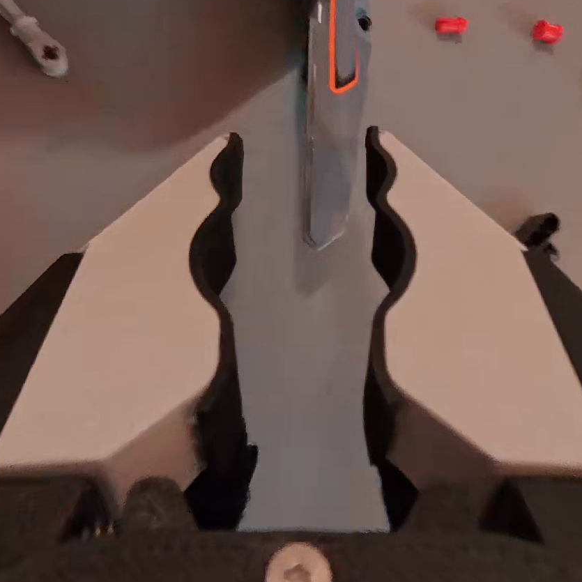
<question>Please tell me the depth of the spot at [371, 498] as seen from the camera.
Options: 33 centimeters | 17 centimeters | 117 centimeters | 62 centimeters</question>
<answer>17 centimeters</answer>
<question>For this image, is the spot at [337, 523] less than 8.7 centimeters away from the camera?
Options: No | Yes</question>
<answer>No</answer>
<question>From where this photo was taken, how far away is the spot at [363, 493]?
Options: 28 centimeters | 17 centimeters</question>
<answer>17 centimeters</answer>
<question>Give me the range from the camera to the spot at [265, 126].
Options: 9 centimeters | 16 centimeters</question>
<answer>16 centimeters</answer>
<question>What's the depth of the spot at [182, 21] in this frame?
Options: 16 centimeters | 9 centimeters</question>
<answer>16 centimeters</answer>
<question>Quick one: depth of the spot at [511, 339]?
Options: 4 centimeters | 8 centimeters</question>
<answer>8 centimeters</answer>
